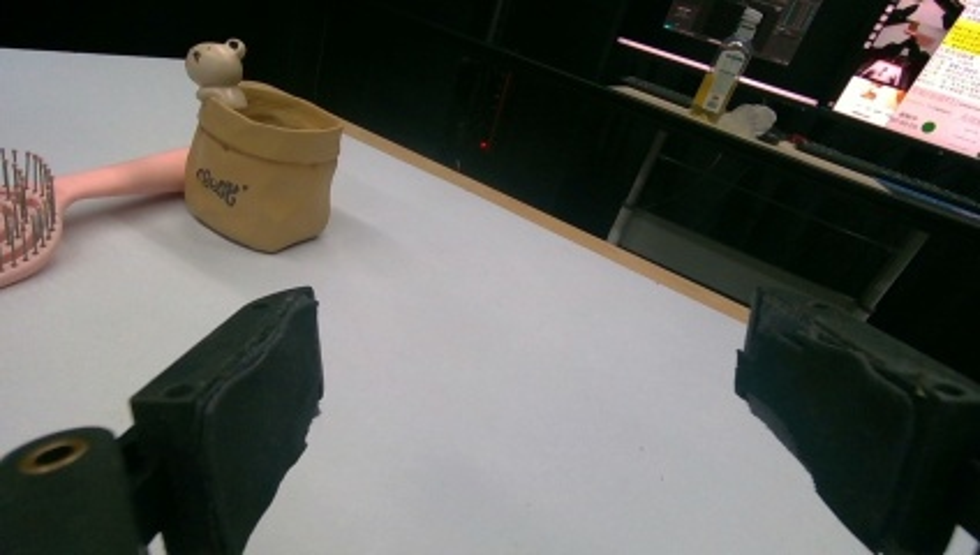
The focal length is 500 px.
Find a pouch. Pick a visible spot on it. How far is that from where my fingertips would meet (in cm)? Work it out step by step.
Where the fingertips would meet: pixel (528, 307), depth ≈ 11.2 cm
Pouch: pixel (264, 165), depth ≈ 26.8 cm
Ahead = object depth - fingertip depth = 26.8 - 11.2 = 15.6 cm
Right of the fingertips ≈ -12.9 cm
Down from the fingertips ≈ -6.7 cm
Distance = sqrt(ahead^2 + right^2 + down^2) = sqrt(15.6^2 + (-12.9)^2 + (-6.7)^2) = 21.3 cm
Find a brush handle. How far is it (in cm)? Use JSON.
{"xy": [114, 179], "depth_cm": 27.3}
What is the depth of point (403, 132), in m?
1.59
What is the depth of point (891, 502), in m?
0.06
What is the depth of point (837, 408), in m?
0.07
